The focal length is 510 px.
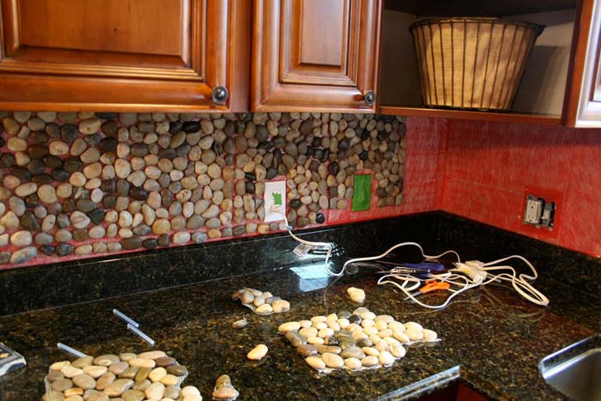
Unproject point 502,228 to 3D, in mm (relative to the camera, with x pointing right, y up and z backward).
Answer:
(637, -89, -1604)

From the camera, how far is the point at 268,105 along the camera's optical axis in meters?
1.00

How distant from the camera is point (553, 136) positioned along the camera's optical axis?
1439 millimetres

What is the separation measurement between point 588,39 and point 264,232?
0.90 m

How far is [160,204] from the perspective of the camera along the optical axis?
4.13 ft

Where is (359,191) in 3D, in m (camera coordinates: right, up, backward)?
(0.19, 0.03, -1.61)

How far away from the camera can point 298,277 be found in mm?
1425

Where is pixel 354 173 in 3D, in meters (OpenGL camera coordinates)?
(0.17, 0.08, -1.59)

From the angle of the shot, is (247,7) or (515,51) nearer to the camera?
(247,7)

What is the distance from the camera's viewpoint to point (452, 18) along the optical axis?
3.90 feet

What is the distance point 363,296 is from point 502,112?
1.87 ft

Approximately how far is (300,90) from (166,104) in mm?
279

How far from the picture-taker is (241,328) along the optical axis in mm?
1117

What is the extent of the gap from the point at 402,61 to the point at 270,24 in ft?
2.25

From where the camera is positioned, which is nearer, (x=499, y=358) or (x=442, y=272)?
(x=499, y=358)

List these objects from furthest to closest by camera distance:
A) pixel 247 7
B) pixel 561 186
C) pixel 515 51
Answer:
1. pixel 561 186
2. pixel 515 51
3. pixel 247 7

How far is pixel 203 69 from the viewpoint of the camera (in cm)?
92

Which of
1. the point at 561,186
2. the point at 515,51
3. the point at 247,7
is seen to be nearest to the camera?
the point at 247,7

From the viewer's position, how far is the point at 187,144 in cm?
126

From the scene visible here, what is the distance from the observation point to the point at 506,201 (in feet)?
5.22

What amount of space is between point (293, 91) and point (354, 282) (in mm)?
619

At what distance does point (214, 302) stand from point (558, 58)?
109 cm

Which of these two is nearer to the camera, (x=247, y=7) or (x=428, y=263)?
(x=247, y=7)
